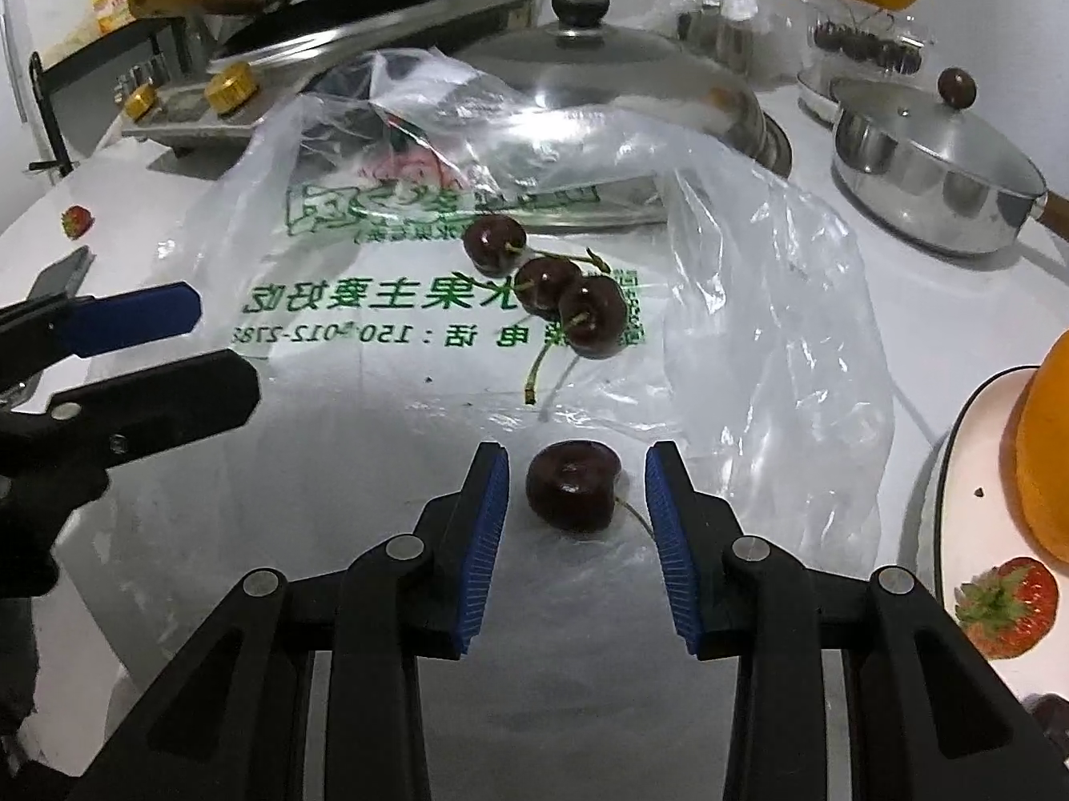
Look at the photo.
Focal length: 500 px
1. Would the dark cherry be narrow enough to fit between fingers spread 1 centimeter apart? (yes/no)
no
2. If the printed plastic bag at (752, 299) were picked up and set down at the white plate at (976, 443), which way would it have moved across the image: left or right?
right
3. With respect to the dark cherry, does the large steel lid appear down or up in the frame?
up
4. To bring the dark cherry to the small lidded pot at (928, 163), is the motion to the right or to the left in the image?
right
